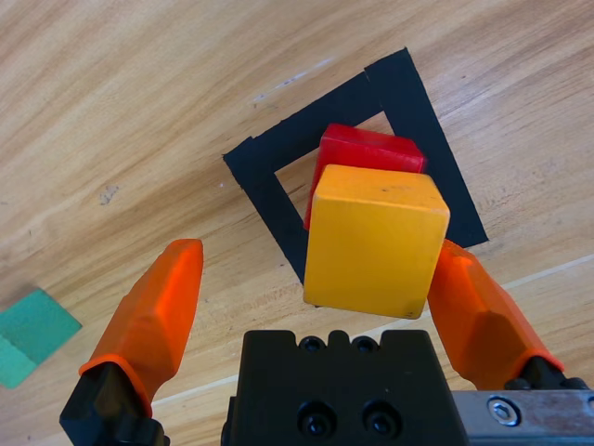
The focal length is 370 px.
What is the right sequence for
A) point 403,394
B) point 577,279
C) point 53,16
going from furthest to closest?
point 577,279 → point 53,16 → point 403,394

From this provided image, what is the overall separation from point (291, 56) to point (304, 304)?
180 millimetres

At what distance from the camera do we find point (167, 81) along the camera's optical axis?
0.831 ft

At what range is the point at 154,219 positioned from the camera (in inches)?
10.74

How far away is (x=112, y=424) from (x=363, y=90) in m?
0.24

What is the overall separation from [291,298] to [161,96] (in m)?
0.18

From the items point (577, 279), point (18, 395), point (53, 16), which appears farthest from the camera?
point (18, 395)

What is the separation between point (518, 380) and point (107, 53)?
295 millimetres

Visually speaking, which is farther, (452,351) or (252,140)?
(252,140)

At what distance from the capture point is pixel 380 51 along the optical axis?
0.805ft

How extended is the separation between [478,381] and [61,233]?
11.54 inches

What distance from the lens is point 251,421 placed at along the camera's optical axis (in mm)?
64

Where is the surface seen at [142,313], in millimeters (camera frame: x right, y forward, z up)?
(-41, 97, -22)

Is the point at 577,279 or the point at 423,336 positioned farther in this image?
the point at 577,279

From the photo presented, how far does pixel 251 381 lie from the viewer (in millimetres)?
71

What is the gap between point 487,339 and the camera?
0.10 metres

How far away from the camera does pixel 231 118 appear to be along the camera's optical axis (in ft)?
0.84

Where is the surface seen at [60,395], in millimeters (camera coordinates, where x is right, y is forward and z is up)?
(-200, 304, -139)

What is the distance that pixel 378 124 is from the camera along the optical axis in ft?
0.82

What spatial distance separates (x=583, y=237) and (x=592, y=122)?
8.2 cm

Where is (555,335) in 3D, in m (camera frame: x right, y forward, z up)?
(0.203, 0.282, -0.082)

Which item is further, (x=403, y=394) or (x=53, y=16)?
(x=53, y=16)

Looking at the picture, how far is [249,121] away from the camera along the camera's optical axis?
25.7 cm
